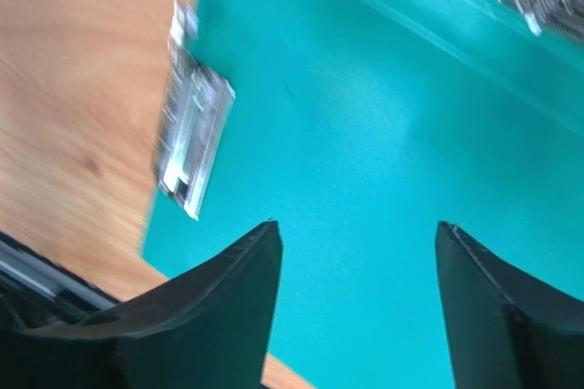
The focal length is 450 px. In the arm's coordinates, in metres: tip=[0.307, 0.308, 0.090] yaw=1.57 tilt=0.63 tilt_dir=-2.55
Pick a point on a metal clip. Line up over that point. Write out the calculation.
Metal clip: pixel (200, 95)
Going straight down, the gripper lands at: (416, 164)
Error right in the image ≈ -0.122 m
Error up in the image ≈ 0.026 m
Image right, in the arm's axes = (cos(yaw), sin(yaw)) = (cos(1.57), sin(1.57)) = (0.001, 1.000)
Image up, in the arm's axes = (-sin(yaw), cos(yaw)) = (-1.000, 0.001)
Move = error right × image right + error up × image up = -0.122 × (0.001, 1.000) + 0.026 × (-1.000, 0.001) = (-0.026, -0.122) m
Goal = tip + move = (0.307, 0.308) + (-0.026, -0.122) = (0.281, 0.186) m
Length of the move = √((-0.026)² + (-0.122)²) = 0.125 m
Lined up before the move (within 0.02 m)? 0.125 ≥ 0.02, so no
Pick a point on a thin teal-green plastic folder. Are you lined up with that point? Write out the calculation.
Thin teal-green plastic folder: pixel (421, 116)
Going straight down, the gripper lands at: (416, 164)
Error right in the image ≈ 0.002 m
Error up in the image ≈ 0.023 m
Image right, in the arm's axes = (cos(yaw), sin(yaw)) = (cos(1.57), sin(1.57)) = (0.001, 1.000)
Image up, in the arm's axes = (-sin(yaw), cos(yaw)) = (-1.000, 0.001)
Move = error right × image right + error up × image up = 0.002 × (0.001, 1.000) + 0.023 × (-1.000, 0.001) = (-0.023, 0.002) m
Goal = tip + move = (0.307, 0.308) + (-0.023, 0.002) = (0.284, 0.310) m
Length of the move = √((-0.023)² + 0.002²) = 0.023 m
Lined up (within 0.02 m)? 0.023 ≥ 0.02, so no
